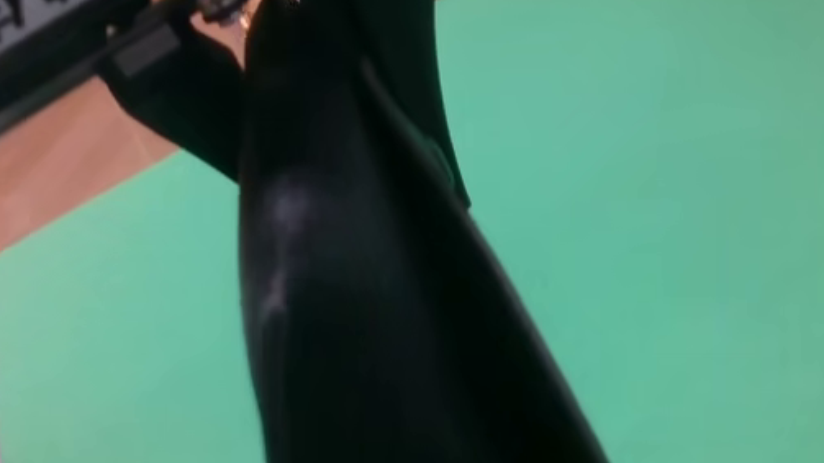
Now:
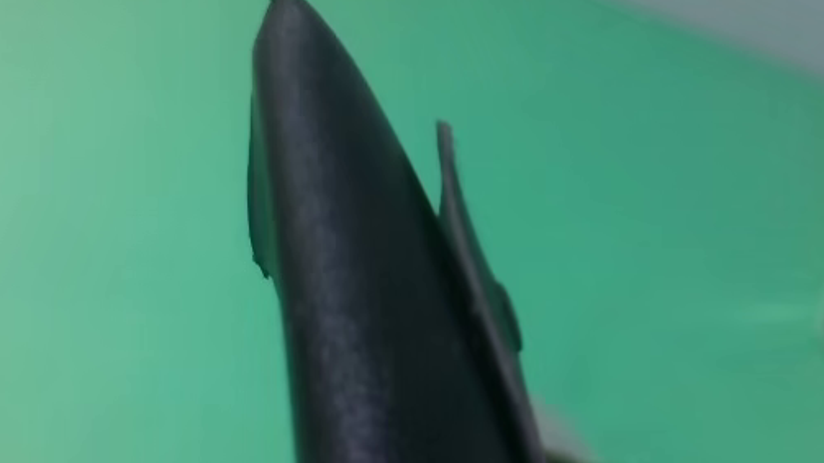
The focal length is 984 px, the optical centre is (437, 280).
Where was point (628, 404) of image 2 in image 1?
out of view
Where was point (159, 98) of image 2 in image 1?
[611, 118]
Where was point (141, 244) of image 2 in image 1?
[590, 240]
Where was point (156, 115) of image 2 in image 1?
[607, 132]
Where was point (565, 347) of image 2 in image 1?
out of view
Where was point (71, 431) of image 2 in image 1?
hidden
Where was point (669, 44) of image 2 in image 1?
out of view
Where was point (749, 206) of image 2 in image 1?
out of view
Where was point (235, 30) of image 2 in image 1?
[684, 59]
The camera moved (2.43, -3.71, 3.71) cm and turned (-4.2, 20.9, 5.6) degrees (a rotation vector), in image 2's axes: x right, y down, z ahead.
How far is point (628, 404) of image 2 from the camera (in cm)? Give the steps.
Match in image 1: out of view, so can't triangulate
Depth by eye ~ 34.5 cm
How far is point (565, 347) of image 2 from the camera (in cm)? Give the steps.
Match in image 1: out of view, so can't triangulate
Depth by eye ~ 36.4 cm
